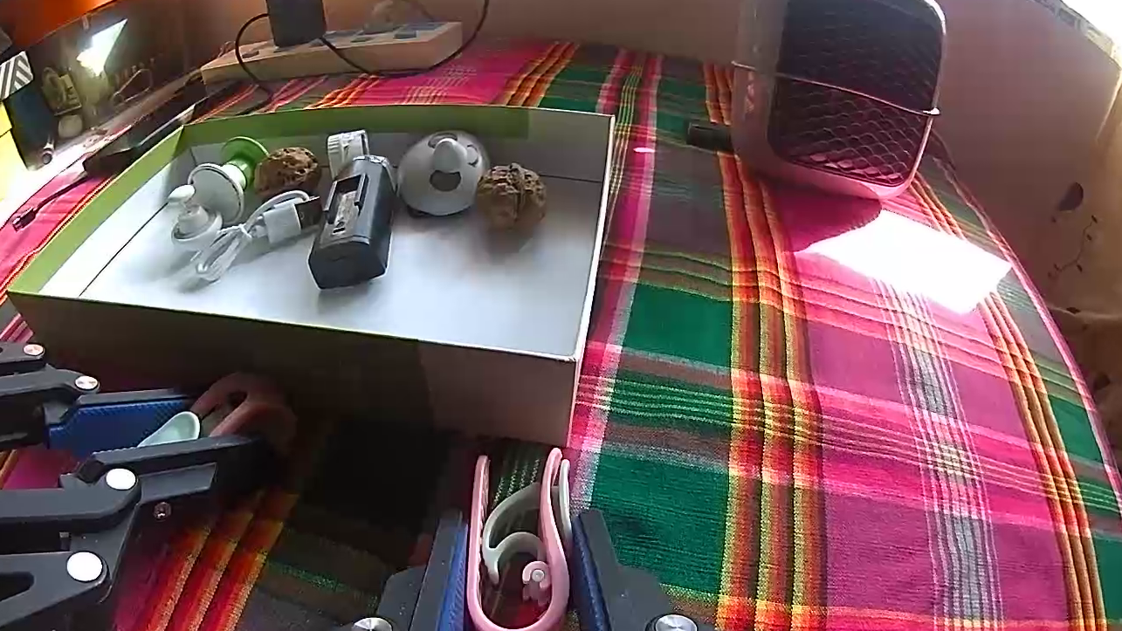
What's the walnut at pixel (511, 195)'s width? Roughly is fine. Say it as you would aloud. one inch
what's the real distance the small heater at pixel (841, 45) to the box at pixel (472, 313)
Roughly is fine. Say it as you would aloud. nine inches
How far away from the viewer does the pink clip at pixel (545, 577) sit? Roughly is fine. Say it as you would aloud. four inches
